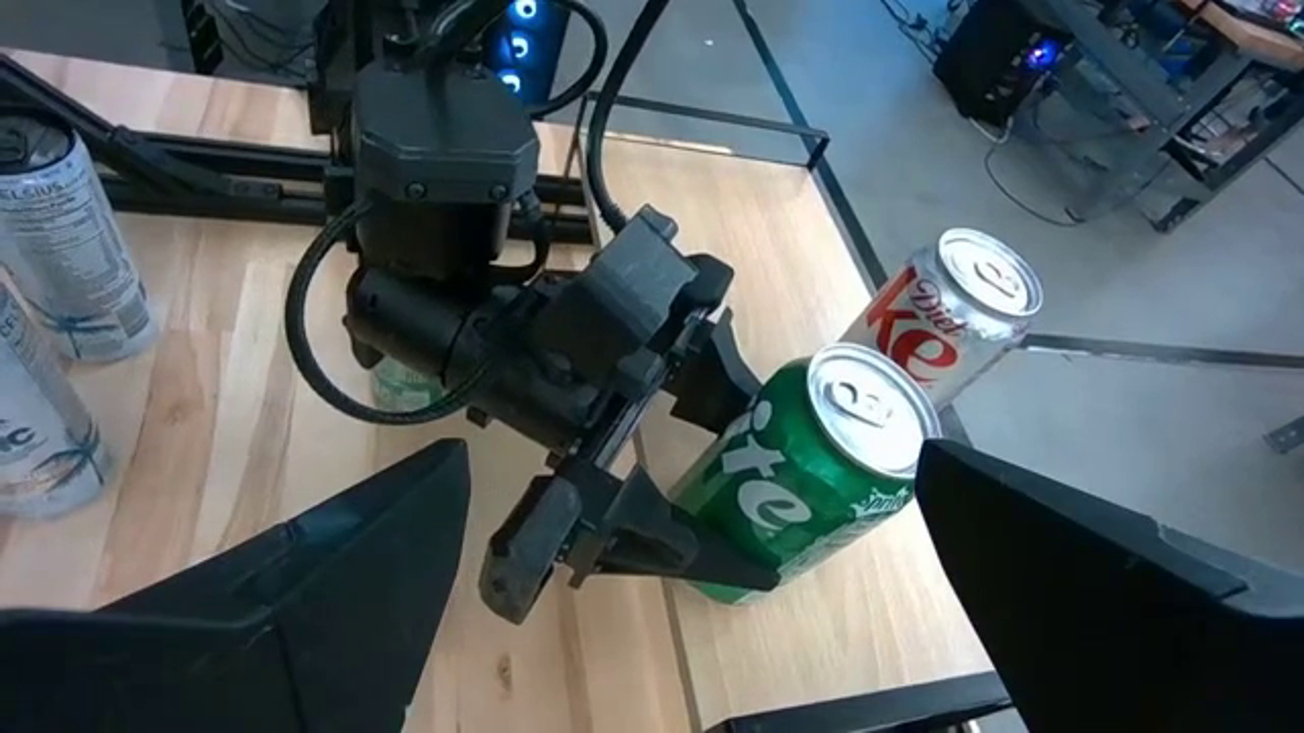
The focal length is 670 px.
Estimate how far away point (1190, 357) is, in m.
2.479
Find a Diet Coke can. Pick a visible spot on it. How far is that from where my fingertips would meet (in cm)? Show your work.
Where the fingertips would meet: pixel (713, 474), depth ≈ 10.9 cm
Diet Coke can: pixel (948, 314), depth ≈ 29.8 cm
Forward = object depth − fingertip depth = 29.8 − 10.9 = 18.9 cm
Right of the fingertips ≈ 12.4 cm
Down from the fingertips ≈ -3.9 cm
Distance = √(forward² + right² + down²) = √(18.9² + 12.4² + (-3.9)²) = 22.9 cm
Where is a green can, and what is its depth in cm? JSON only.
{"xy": [803, 477], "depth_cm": 22.1}
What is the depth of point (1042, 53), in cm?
297.7
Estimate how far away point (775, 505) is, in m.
0.233
